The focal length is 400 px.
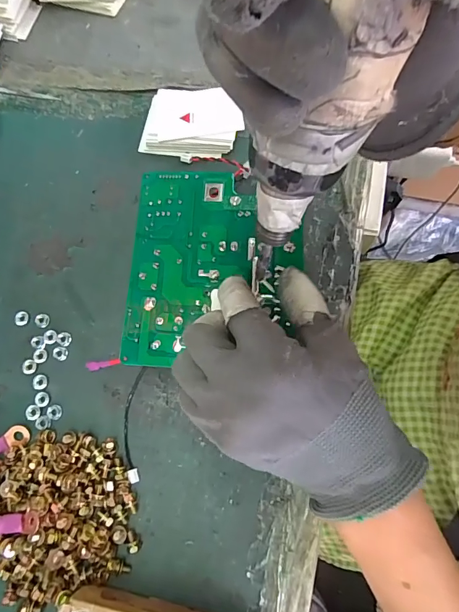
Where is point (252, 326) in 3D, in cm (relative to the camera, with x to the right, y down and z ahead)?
(1.0, 1.0, 20.3)

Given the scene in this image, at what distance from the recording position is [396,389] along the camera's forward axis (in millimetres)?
424

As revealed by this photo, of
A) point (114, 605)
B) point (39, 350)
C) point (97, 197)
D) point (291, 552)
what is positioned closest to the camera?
point (114, 605)

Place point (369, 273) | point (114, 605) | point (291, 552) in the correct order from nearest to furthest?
point (114, 605), point (291, 552), point (369, 273)

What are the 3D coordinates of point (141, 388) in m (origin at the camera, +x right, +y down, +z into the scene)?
(-0.075, 0.068, 0.325)

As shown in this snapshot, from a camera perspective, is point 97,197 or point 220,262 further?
point 97,197

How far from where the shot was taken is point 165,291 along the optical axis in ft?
0.92

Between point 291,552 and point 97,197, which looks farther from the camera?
point 97,197

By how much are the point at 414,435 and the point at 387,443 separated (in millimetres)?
233

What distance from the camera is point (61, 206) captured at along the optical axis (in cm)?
37.0

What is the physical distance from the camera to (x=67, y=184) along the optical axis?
0.38 metres

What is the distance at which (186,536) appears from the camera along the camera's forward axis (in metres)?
0.30

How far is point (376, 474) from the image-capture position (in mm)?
204

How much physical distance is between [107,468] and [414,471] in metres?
0.21

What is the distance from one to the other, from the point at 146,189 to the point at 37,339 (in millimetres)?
158

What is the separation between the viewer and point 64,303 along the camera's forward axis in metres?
0.34

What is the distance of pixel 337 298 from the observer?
13.74 inches

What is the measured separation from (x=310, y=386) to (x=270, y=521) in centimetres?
16.5

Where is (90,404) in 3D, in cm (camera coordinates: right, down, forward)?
(-11.7, 8.2, 32.2)

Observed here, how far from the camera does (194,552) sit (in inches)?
11.69

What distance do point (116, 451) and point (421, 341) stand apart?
12.10 inches

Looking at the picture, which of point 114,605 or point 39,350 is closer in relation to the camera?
point 114,605

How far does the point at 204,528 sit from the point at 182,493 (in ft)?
0.10
